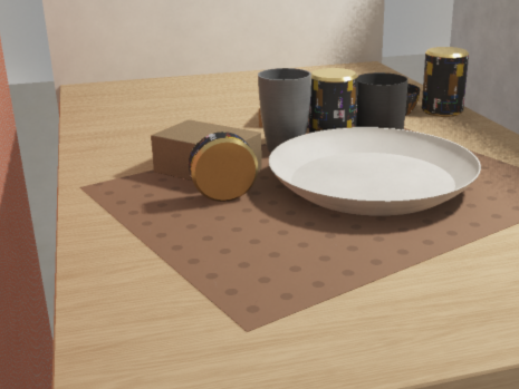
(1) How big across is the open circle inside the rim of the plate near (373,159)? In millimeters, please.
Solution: 274 mm
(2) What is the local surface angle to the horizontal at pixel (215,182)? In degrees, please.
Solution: 90°
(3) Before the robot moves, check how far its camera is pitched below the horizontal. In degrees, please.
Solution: 23°
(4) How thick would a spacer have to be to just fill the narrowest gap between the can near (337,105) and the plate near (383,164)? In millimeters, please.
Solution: 9 mm
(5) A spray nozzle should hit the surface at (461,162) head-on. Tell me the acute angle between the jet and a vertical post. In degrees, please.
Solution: 46°
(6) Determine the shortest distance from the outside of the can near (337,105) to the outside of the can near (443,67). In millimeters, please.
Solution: 191 mm
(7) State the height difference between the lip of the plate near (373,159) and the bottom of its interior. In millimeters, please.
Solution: 29 mm
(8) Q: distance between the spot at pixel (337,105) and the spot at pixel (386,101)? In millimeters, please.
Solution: 85 mm
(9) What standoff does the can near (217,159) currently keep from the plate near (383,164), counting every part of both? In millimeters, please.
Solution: 19 mm
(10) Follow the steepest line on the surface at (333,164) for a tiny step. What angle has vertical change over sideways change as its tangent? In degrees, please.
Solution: 0°
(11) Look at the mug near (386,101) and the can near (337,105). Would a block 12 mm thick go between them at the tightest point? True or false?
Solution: false
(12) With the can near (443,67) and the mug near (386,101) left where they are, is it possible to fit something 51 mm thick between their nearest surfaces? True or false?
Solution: true
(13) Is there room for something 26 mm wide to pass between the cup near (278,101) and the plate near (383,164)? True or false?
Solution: false
